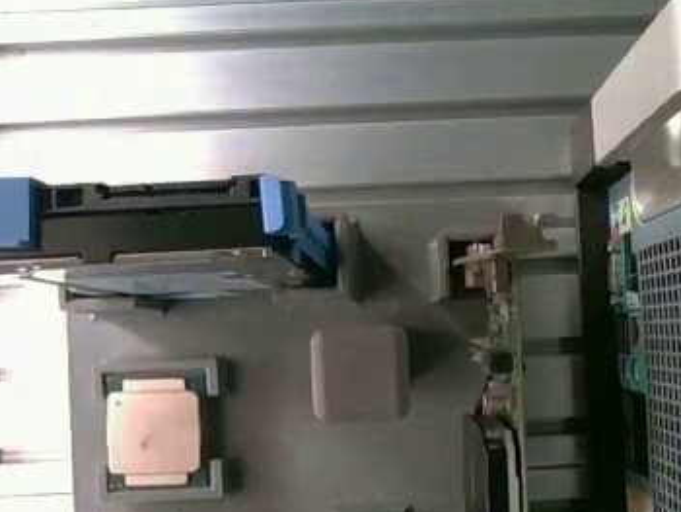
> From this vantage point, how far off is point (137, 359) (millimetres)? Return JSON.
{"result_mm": 378}
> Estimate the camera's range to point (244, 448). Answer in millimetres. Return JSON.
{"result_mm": 369}
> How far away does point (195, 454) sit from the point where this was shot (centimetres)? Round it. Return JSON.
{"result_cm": 36}
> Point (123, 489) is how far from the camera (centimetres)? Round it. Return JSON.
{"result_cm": 36}
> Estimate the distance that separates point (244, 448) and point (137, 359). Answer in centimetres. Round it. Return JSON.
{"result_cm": 7}
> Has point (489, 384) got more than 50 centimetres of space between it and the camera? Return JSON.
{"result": false}
